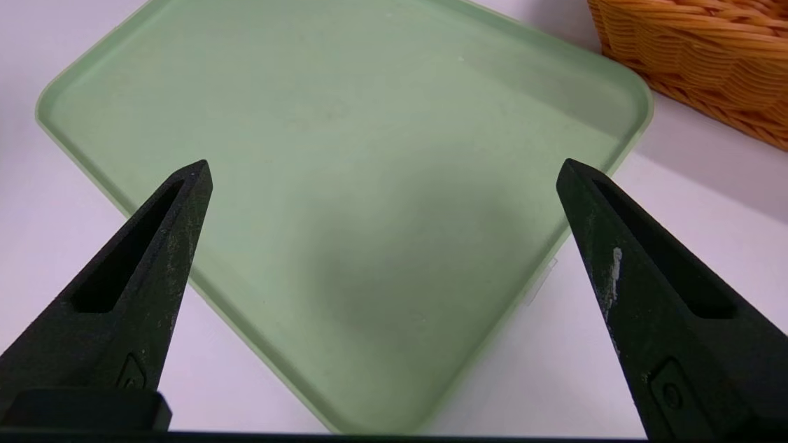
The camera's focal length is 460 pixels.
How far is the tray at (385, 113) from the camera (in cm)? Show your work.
Physical size ≈ 27.3 cm
Edges: (198, 291), (487, 9)
Size in the image = √((487 − 198)² + (291 − 9)²) = 404 px
Depth = focal length × physical size ÷ size in the image = 460 × 27.3 ÷ 404 = 31.1 cm
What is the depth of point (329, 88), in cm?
32.5
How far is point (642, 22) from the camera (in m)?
0.218
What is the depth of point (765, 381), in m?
0.061
